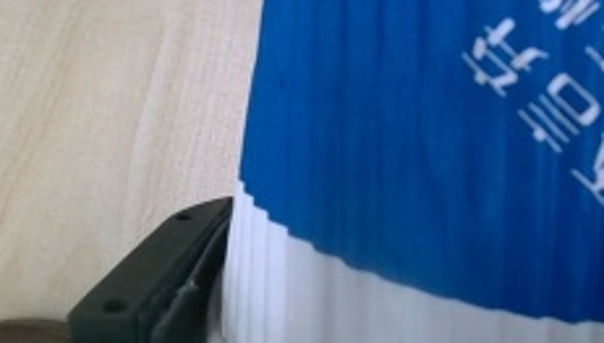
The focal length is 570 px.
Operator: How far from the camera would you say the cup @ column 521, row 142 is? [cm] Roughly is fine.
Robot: The cup @ column 521, row 142 sits about 4 cm away.
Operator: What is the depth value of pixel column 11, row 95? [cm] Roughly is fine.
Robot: Roughly 20 cm.
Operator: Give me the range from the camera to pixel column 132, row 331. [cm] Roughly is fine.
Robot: Maybe 7 cm.
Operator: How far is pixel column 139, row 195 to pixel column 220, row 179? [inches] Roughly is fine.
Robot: ~1 in
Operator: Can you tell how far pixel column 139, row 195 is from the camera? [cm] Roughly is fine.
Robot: Approximately 19 cm.
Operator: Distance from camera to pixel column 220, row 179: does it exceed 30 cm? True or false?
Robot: False.
